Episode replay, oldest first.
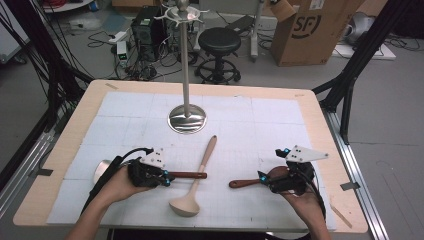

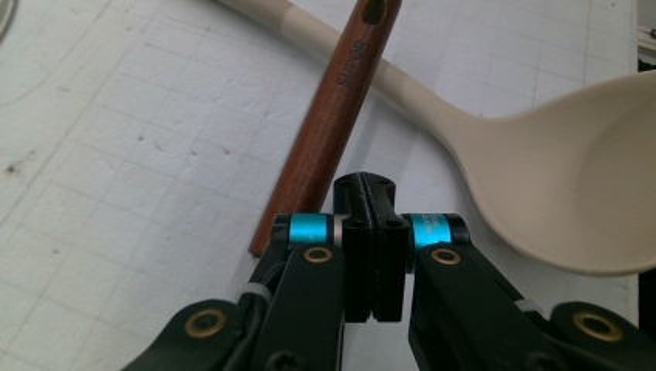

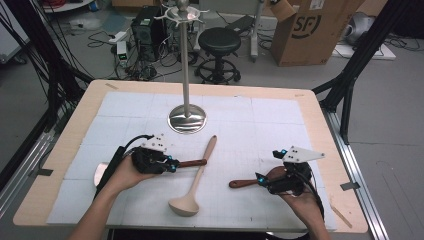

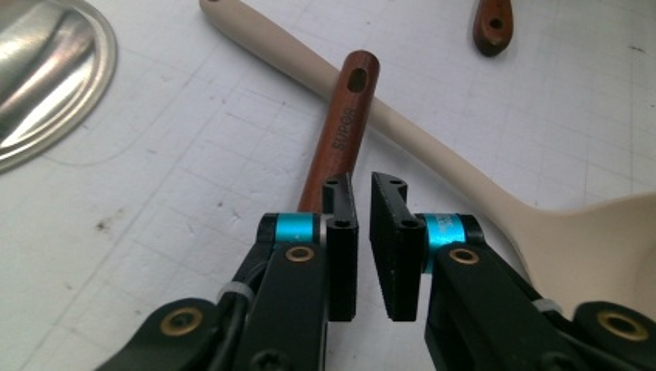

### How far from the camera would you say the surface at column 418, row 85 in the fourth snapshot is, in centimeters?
Around 20.0 centimetres

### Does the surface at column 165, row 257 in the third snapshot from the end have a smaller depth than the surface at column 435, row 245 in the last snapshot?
No

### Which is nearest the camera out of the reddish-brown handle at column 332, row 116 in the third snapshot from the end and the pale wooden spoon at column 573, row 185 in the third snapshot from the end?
The reddish-brown handle

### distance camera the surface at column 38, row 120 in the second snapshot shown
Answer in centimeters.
Around 14.9 centimetres

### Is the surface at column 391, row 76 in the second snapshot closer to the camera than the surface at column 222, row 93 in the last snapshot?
Yes

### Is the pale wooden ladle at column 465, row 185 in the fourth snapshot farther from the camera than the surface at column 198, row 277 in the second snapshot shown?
Yes

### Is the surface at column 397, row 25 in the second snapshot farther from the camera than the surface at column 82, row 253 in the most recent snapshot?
Yes

